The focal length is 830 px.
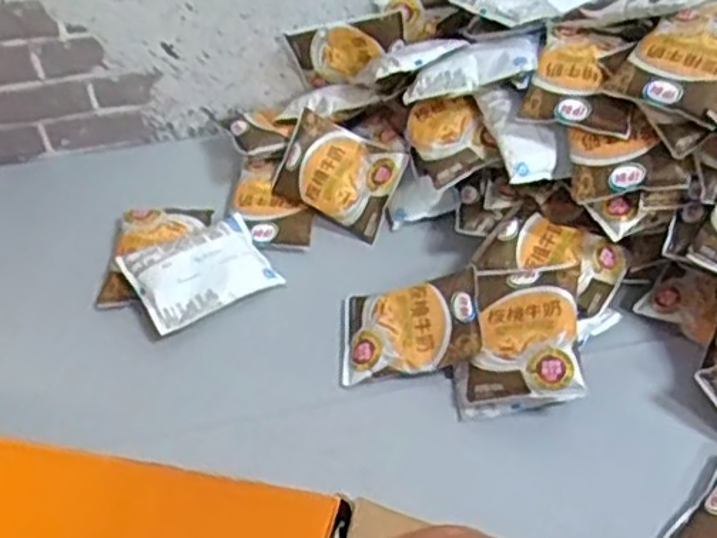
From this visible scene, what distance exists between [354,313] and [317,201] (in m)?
0.137

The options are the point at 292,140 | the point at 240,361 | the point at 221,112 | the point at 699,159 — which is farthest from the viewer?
the point at 221,112

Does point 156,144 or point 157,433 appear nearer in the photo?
point 157,433

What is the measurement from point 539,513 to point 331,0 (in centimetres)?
55.5

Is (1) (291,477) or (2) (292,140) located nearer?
(1) (291,477)

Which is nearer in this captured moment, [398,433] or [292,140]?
[398,433]

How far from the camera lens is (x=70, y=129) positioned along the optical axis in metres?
0.949

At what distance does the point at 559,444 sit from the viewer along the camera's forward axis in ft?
2.283

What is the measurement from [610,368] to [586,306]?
6.0cm

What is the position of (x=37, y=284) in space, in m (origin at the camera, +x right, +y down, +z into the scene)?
(-0.314, 0.015, 0.838)

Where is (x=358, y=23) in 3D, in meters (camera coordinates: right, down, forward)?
(0.000, -0.256, 0.870)

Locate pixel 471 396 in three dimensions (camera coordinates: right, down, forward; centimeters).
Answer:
(9.5, 10.7, 69.6)

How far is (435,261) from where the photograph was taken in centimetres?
84.1

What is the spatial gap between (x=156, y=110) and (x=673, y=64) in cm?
56.0

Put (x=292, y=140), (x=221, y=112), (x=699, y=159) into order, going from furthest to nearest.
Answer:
(x=221, y=112)
(x=292, y=140)
(x=699, y=159)

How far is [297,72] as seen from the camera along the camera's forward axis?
3.049 ft

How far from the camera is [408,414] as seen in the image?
2.322ft

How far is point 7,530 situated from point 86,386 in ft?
0.695

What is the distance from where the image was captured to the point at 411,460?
0.692m

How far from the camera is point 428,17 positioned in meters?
0.884

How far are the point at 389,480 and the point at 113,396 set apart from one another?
25.2 centimetres

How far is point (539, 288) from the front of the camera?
0.721 m

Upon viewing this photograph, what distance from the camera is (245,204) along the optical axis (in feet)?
2.877
